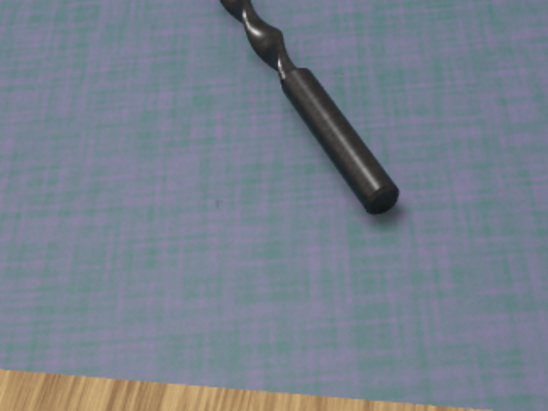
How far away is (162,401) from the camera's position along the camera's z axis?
7.41 inches

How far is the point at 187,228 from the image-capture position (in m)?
0.218

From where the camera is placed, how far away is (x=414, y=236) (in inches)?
8.22

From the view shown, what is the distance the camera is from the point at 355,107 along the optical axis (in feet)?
0.782

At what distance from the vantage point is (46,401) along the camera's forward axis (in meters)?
0.191

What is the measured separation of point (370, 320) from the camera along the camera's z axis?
196 millimetres

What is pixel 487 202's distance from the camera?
0.213 meters

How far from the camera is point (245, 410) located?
0.185m
